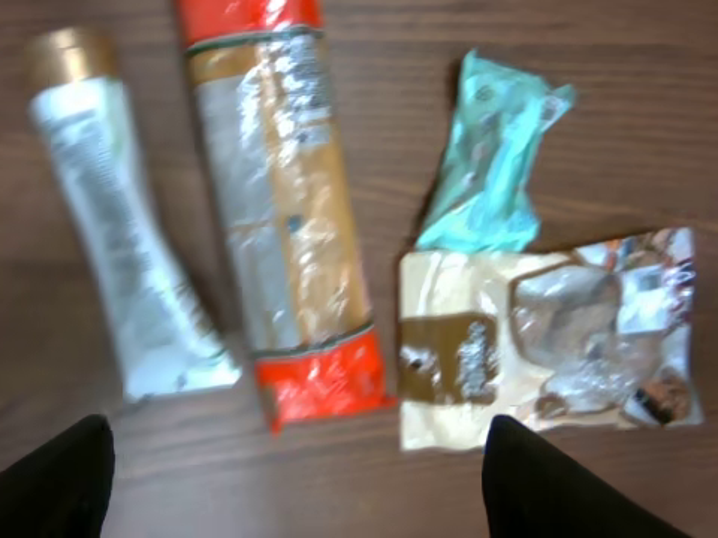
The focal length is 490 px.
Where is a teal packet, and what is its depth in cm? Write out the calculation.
Position in the image: (480, 217)
Opposite edges: (474, 251), (521, 72)
Size in the image = sqrt((521 - 474)^2 + (251 - 72)^2) = 185 px
True size: about 11.8 cm
Distance = focal length * true size / size in the image = 490 * 11.8 / 185 = 31.3 cm
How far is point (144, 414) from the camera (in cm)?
32.6
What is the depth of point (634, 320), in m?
0.353
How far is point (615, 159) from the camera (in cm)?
36.0
